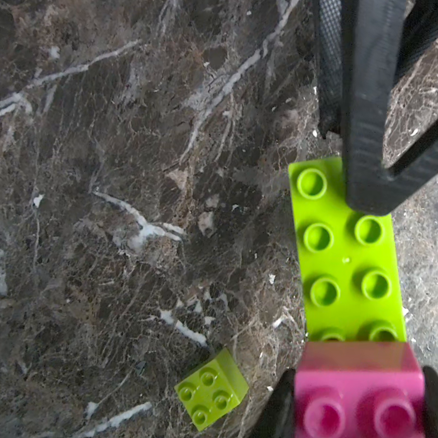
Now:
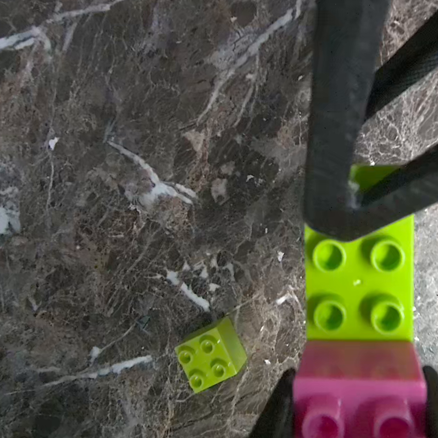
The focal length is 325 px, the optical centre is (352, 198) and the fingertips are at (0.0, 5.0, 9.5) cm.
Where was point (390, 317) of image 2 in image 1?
[380, 286]
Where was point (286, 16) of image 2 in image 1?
[254, 56]
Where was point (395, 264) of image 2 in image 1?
[377, 237]
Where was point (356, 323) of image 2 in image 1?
[350, 295]
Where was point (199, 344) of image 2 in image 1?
[199, 378]
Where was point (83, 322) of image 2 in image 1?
[77, 378]
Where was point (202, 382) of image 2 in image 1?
[206, 418]
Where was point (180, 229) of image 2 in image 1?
[170, 267]
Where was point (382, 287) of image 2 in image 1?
[369, 259]
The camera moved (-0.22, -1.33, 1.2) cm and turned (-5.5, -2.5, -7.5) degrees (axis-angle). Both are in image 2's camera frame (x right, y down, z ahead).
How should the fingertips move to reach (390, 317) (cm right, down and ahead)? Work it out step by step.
In image 1: (380, 286)
Lens distortion: small
Corrected for the turn = (380, 286) rotated by (5.5, 2.5, 7.5) degrees = (384, 257)
Disparity in y = 257 - 317 = -60 px
Pixels from centre = 257 - 198 = 59 px
Depth = (focal length × move down - pixels from centre × move ahead) / disparity = (325 × (-1.33) - 59 × 1.2) / (-60) = (-432.25 - 70.8) / (-60) = -503.05 / (-60) = 8.4 cm
Right of the camera ≈ 1.0 cm
Down from the camera ≈ 2.9 cm
From the fingertips = (right, down, depth) - fingertips = (1.0, 2.9, 8.4) - (0.0, 5.0, 9.5) = (1.0, -2.1, -1.1) cm
Between the fingers? no
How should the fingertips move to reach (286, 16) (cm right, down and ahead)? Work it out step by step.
In image 1: (254, 56)
Lens distortion: small
Corrected for the turn = (254, 56) rotated by (5.5, 2.5, 7.5) degrees = (287, 8)
Disparity in y = 8 - 16 = -8 px, too small to triangulate
Estimated depth ≈ 21.4 cm
Right of the camera ≈ -4.3 cm
Down from the camera ≈ -11.2 cm
From the fingertips = (right, down, depth) - fingertips = (-4.3, -11.2, 21.4) - (0.0, 5.0, 9.5) = (-4.3, -16.2, 11.9) cm
Between the fingers? no
